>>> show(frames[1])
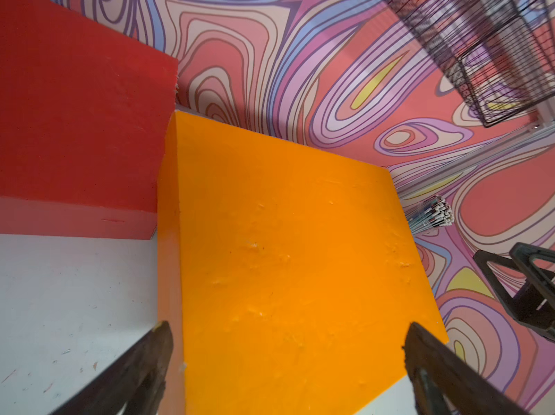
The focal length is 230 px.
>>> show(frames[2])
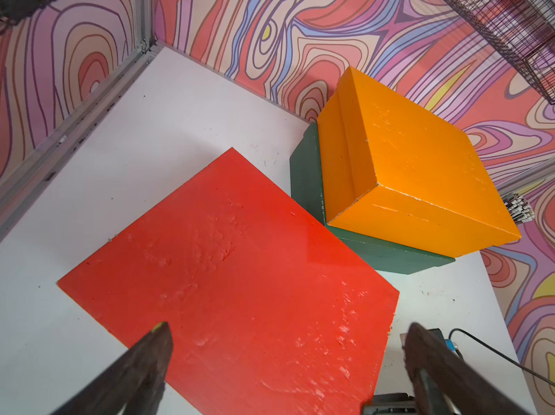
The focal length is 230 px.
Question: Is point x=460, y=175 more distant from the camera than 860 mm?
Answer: no

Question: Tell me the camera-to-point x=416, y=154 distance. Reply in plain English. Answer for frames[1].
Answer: 708 mm from the camera.

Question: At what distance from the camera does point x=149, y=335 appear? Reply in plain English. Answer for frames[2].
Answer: Approximately 86 mm.

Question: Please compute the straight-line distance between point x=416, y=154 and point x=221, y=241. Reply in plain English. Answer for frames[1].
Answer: About 730 mm, straight-line.

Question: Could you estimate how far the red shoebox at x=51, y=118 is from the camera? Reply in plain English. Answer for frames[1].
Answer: Around 249 mm.

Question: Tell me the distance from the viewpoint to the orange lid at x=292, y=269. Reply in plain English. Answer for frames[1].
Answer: The orange lid at x=292, y=269 sits about 207 mm away.

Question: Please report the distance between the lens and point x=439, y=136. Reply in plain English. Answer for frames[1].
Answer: I'd say 639 mm.

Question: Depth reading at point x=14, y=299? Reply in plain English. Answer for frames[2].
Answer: 285 mm or so.

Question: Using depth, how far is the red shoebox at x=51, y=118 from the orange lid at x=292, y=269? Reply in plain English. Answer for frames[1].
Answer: Best guess: 289 mm.

